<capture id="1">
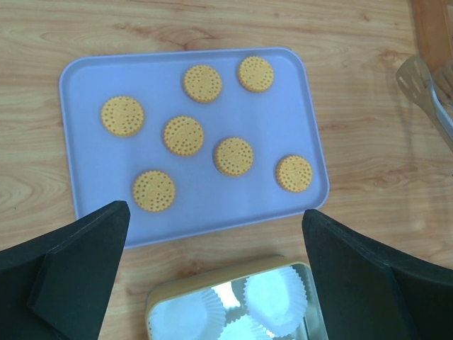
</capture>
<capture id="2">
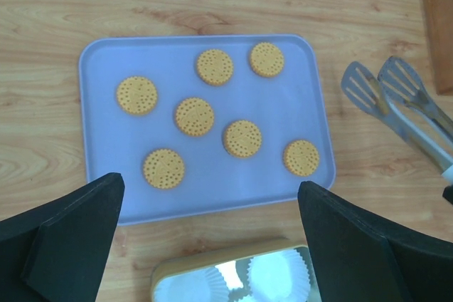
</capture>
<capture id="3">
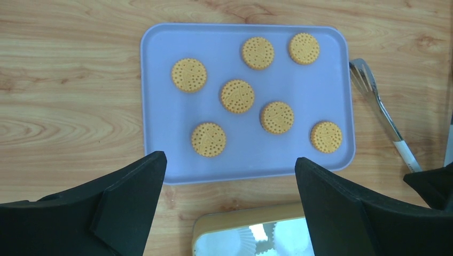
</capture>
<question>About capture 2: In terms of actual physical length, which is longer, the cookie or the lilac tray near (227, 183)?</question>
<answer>the lilac tray</answer>
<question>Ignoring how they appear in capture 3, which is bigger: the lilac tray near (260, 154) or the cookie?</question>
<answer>the lilac tray</answer>
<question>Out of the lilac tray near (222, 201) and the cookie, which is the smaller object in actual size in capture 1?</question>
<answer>the cookie</answer>
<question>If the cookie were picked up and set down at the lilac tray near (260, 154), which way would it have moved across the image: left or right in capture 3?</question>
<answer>right</answer>
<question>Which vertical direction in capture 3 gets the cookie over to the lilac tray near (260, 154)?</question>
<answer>down</answer>
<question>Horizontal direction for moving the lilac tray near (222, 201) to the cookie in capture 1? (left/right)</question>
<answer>left</answer>
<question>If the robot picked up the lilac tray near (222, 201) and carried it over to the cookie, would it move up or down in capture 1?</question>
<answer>up</answer>
